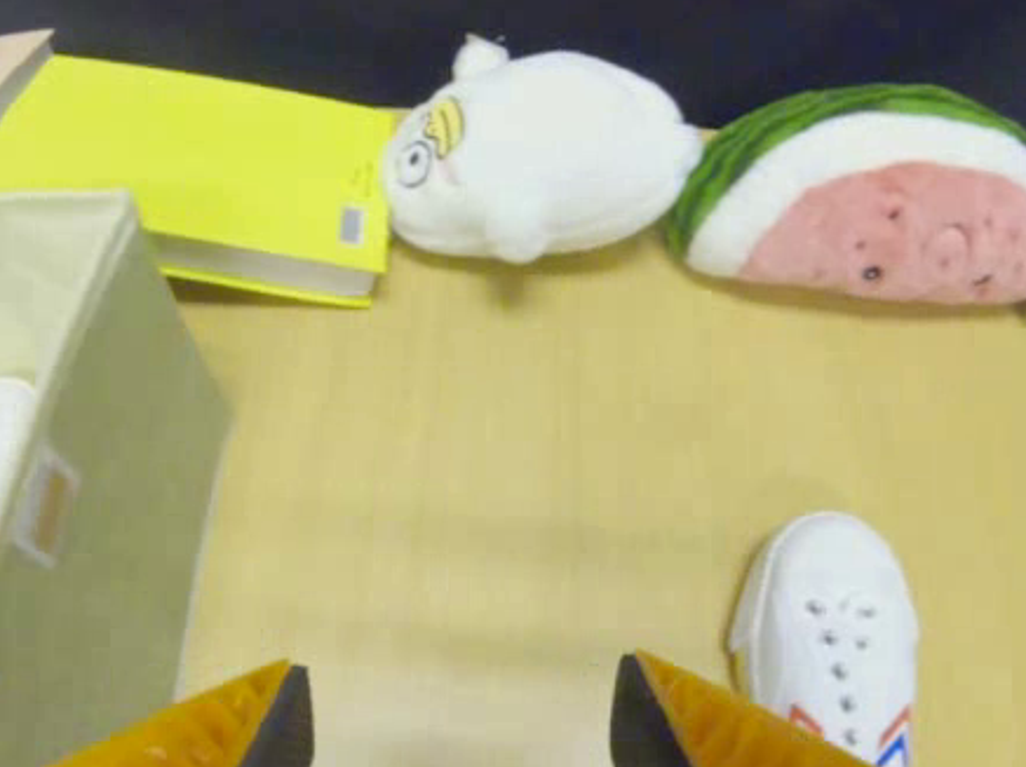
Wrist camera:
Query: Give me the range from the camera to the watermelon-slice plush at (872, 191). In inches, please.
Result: It's roughly 15.1 inches from the lens.
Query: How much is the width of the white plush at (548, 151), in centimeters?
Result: Looks like 17.5 centimeters.
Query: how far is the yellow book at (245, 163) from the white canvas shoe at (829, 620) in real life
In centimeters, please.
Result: Just about 43.3 centimeters.
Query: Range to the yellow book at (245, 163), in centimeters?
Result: The depth is 44.2 centimeters.
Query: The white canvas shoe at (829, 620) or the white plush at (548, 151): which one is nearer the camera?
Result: The nearer one is the white canvas shoe.
